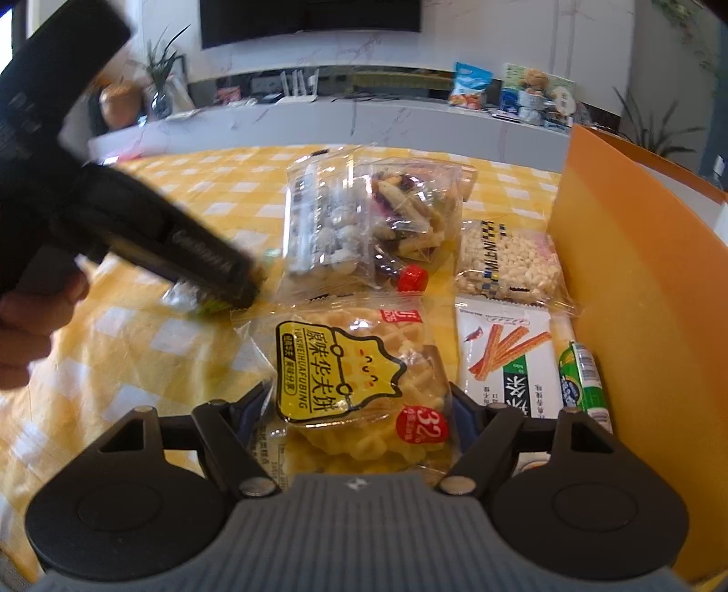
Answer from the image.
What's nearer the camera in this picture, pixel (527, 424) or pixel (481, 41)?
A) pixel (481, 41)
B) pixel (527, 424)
B
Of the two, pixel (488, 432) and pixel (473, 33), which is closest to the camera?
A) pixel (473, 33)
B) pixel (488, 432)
B
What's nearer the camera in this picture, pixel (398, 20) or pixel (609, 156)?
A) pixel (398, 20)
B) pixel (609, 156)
B
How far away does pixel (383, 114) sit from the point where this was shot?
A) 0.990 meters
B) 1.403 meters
B
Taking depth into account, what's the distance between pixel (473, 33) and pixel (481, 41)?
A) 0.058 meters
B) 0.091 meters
A
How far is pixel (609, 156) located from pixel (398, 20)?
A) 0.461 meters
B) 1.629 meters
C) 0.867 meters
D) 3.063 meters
B
